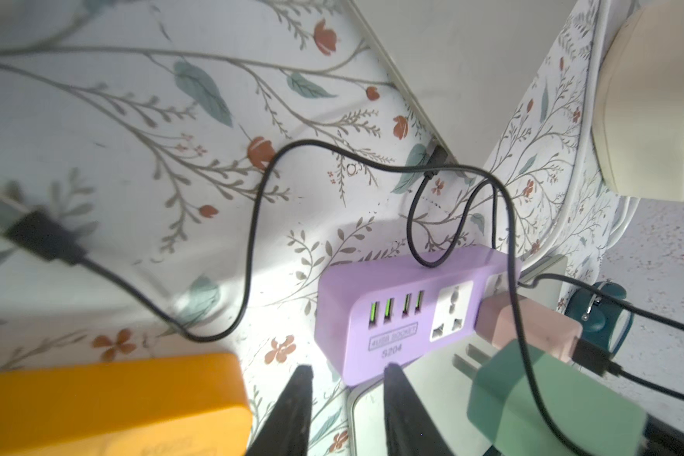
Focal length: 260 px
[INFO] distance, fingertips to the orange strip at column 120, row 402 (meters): 0.077
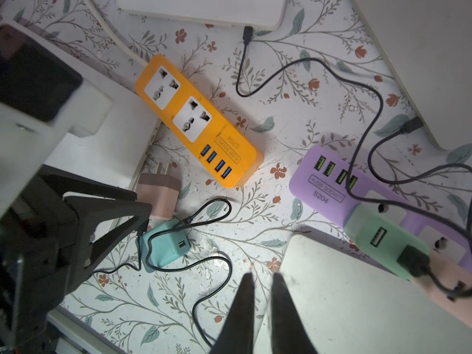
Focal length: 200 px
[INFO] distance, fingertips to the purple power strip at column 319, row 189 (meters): 0.106
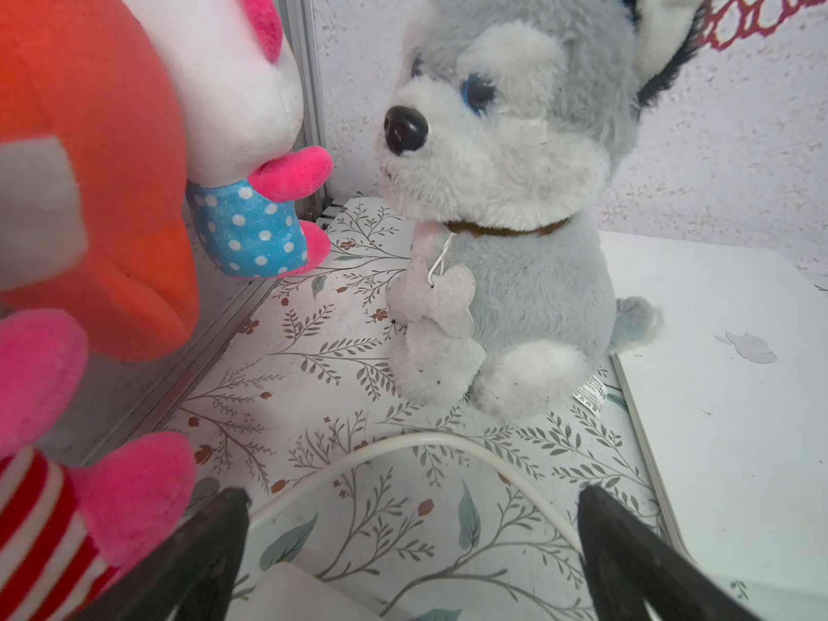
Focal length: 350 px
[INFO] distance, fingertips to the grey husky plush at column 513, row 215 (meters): 0.111
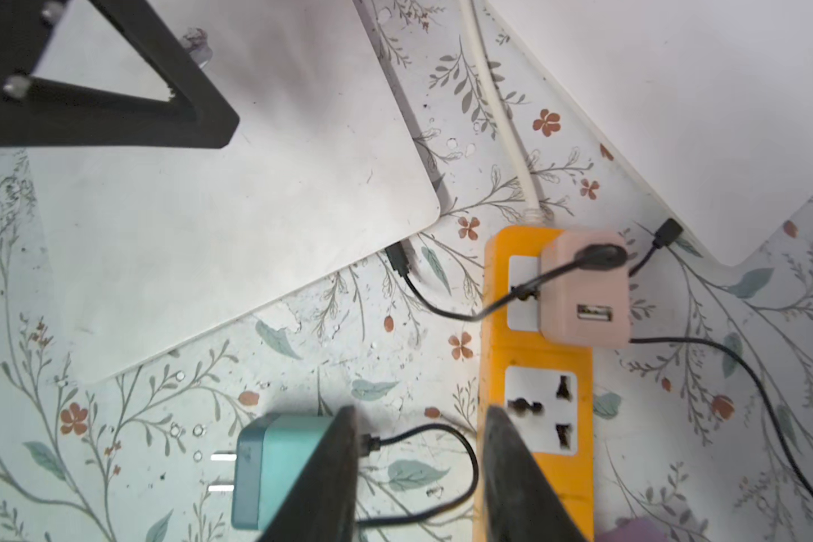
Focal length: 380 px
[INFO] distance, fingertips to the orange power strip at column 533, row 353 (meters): 0.101
